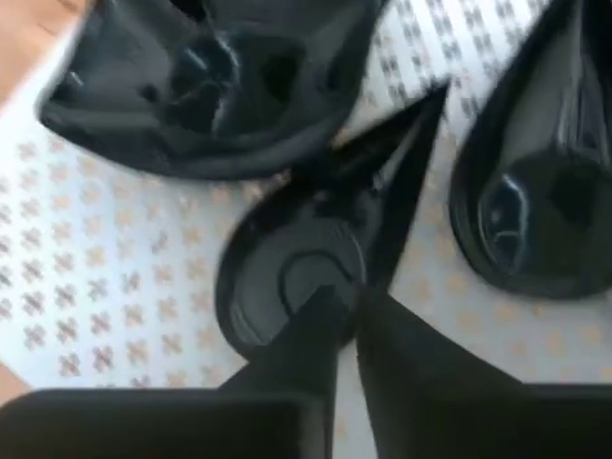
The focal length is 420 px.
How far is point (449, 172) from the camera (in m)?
0.14
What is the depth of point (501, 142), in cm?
11.0
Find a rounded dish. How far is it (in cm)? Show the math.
Location: (209, 72)
Edges: (53, 87), (358, 87)
Size in the image = 358 - 53 = 305 px
True size ≈ 9.2 cm
Depth = focal length × true size / size in the image = 420 × 9.2 / 305 = 12.7 cm
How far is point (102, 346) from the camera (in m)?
0.14
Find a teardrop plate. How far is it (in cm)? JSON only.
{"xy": [285, 246], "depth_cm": 13.3}
